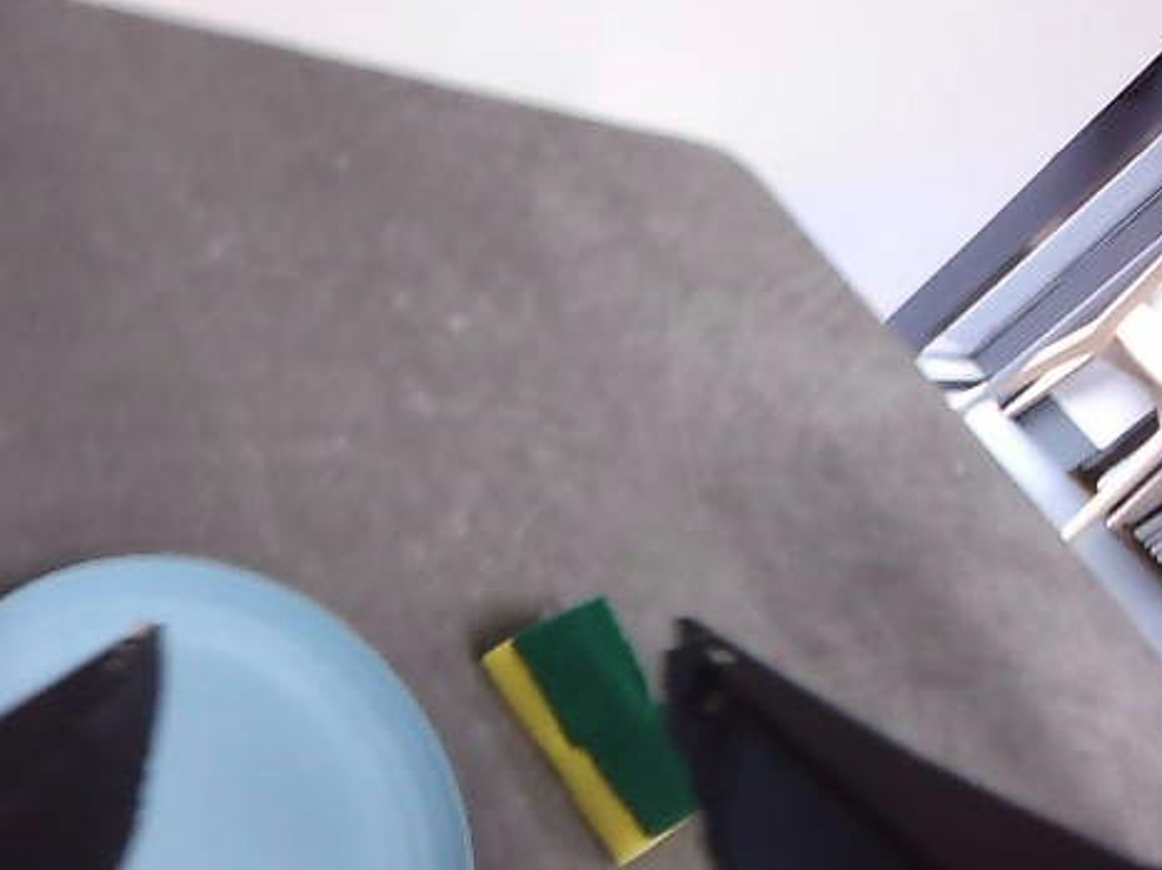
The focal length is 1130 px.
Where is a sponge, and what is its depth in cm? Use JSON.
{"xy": [597, 726], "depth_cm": 48.8}
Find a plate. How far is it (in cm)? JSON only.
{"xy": [255, 808], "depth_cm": 40.2}
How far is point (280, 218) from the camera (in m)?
0.666
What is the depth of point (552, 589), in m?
0.571
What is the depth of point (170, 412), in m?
0.515
